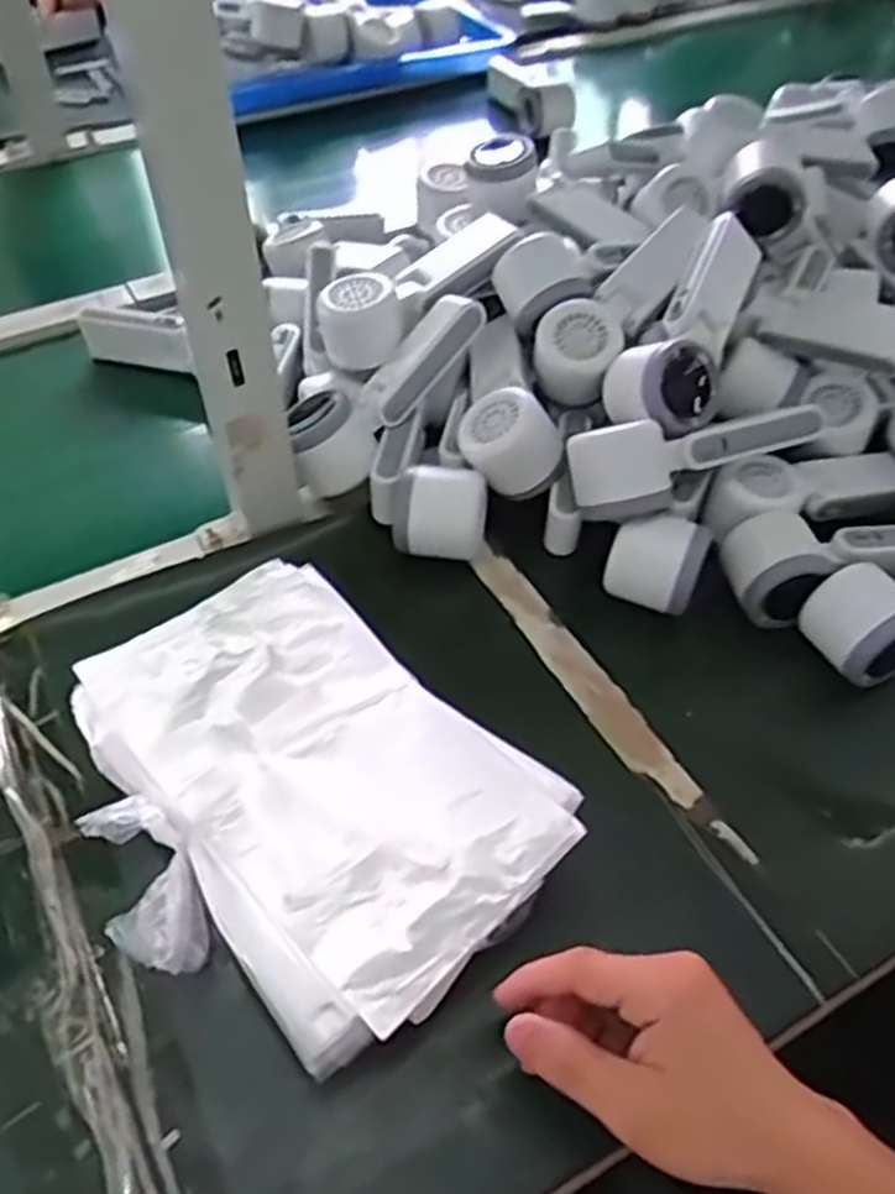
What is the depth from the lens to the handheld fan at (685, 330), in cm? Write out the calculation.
Edge pixels: (687, 208), (622, 423)
Physical span across the line of sight ≈ 14.6 cm
Span in the image = √((687 - 622)² + (423 - 208)²) = 225 px
Focal length ≈ 910 px
Distance = focal length × physical span / span in the image = 910 × 14.6 / 225 = 59.0 cm
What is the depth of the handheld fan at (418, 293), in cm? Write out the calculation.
Edge pixels: (316, 323), (520, 235)
Physical span across the line of sight ≈ 15.9 cm
Span in the image = √((520 - 316)² + (323 - 235)²) = 222 px
Distance = focal length × physical span / span in the image = 910 × 15.9 / 222 = 65.2 cm
